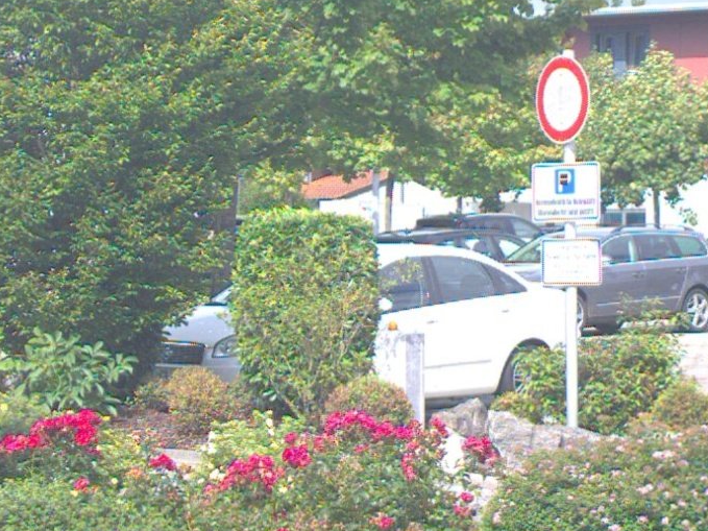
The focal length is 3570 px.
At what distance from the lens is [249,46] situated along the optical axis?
26.4 m

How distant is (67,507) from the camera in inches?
458

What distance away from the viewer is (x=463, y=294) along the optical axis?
29718 mm

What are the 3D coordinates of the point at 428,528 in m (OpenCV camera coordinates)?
(0.23, 0.80, 10.93)

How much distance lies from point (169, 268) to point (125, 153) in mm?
1023

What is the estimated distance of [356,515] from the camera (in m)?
11.2

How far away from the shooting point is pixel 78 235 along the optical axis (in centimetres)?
2662

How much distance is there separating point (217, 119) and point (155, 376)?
2.33 metres

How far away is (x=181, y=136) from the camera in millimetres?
26448

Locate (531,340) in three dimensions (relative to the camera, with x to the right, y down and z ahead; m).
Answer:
(1.50, 0.63, 30.24)

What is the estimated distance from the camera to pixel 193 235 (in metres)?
26.7

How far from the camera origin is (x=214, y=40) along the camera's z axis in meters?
26.9

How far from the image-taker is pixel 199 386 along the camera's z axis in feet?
86.2

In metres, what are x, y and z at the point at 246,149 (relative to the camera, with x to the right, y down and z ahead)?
(-0.81, -0.87, 27.00)
